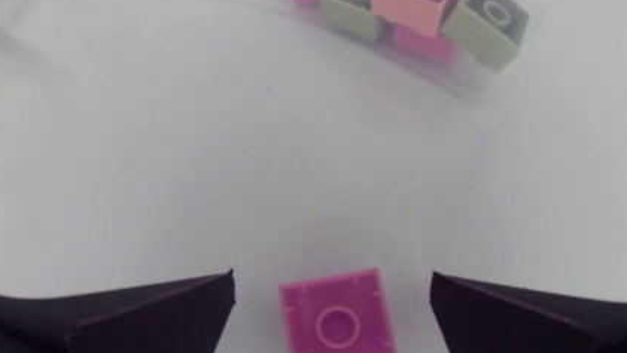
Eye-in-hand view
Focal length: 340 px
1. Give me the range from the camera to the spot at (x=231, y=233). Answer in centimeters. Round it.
Approx. 13 cm
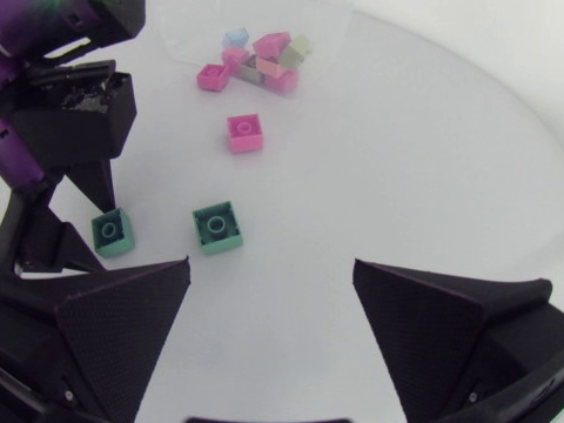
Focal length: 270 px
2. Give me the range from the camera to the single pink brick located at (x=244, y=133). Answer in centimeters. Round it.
Approx. 24 cm
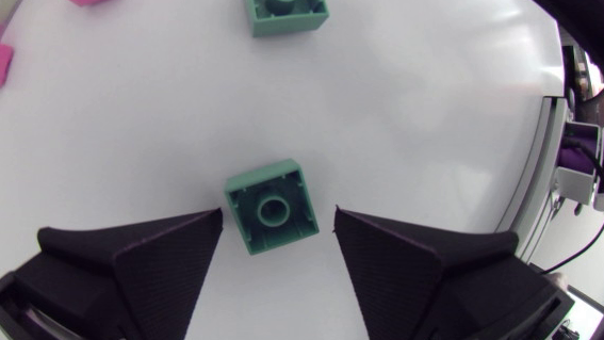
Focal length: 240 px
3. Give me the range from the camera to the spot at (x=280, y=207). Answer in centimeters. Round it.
Approx. 10 cm
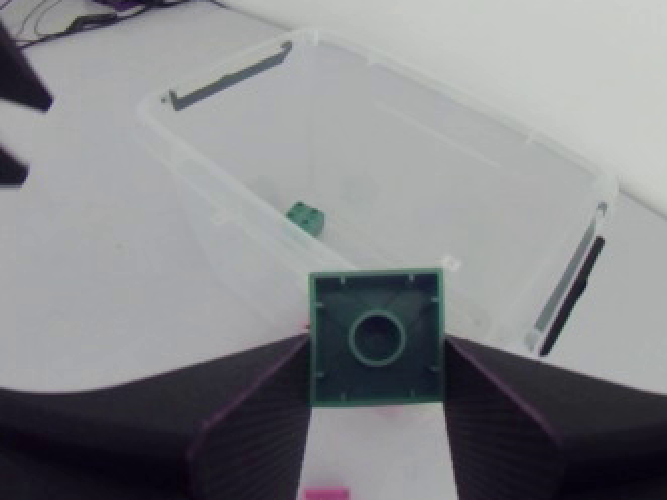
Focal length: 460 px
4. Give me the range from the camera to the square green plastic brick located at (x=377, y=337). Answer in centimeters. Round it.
Approx. 11 cm
